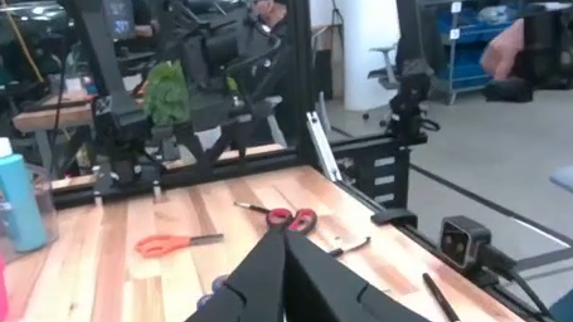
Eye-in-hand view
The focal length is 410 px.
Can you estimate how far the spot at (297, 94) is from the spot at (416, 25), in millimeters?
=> 256 mm
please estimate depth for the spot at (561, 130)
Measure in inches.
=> 154.0 in
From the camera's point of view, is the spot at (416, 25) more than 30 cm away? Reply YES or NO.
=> YES
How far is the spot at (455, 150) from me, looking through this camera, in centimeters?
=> 360.2 cm
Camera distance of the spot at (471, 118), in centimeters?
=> 447.2 cm
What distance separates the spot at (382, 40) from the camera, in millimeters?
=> 3850 mm
